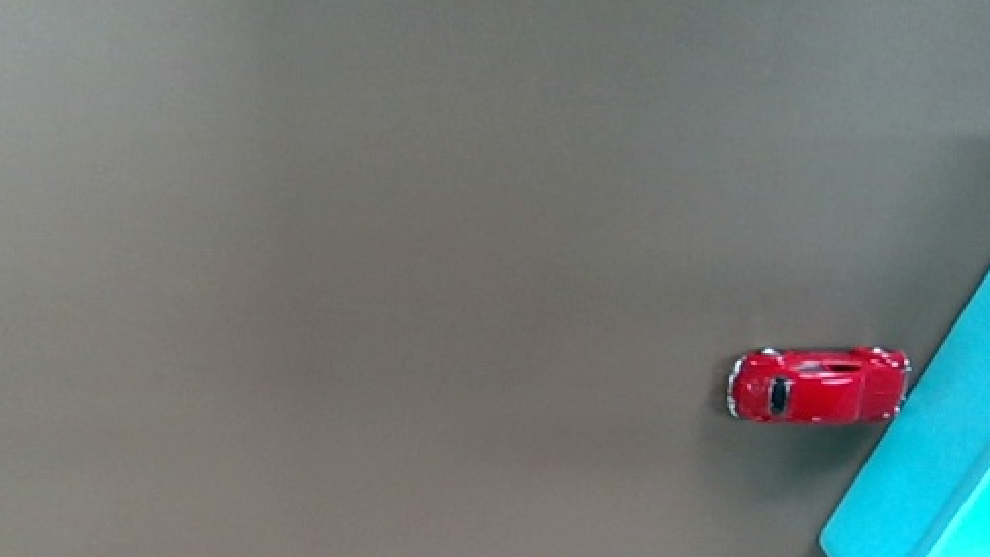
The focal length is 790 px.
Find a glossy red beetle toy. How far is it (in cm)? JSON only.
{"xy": [858, 382], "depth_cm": 44.5}
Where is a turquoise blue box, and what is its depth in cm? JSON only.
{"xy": [935, 535], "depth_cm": 40.9}
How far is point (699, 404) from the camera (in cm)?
48.3
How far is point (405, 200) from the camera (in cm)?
44.2
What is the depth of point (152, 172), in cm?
43.9
